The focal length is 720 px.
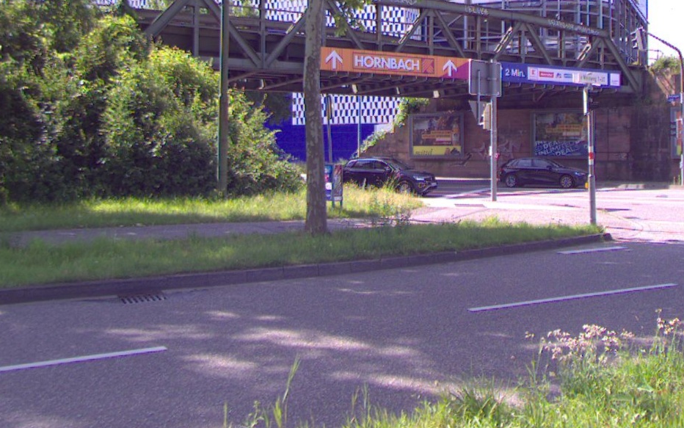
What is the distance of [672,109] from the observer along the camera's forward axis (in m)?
39.6

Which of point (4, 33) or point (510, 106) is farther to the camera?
point (510, 106)

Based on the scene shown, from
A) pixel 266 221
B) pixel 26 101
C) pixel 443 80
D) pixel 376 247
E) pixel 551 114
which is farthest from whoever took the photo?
pixel 551 114

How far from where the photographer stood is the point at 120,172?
67.3ft

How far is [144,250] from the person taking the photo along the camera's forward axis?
36.3 feet

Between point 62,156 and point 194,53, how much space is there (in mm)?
11111

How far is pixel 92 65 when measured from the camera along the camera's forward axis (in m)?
23.1

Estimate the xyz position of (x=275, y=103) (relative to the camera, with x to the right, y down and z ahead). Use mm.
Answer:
(-5795, -9424, 64170)

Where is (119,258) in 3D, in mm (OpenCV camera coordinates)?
(-2832, 526, 9631)

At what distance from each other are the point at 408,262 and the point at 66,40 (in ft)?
56.2

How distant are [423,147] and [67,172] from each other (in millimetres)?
30135

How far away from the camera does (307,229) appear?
11849mm

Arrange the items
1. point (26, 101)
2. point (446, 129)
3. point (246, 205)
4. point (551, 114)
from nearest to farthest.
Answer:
point (246, 205)
point (26, 101)
point (551, 114)
point (446, 129)

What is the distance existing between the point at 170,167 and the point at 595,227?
1221 centimetres

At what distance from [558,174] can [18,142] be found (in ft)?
75.0

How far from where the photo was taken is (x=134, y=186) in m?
20.5

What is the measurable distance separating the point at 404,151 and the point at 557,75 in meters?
13.1

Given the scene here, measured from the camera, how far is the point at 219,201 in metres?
18.8

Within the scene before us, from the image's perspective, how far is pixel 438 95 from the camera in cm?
4726

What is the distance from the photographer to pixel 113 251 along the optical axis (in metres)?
10.8

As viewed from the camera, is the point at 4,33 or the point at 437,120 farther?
the point at 437,120

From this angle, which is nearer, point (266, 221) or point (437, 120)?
point (266, 221)

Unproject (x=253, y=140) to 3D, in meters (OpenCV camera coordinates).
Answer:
(-2.97, -2.42, 24.77)
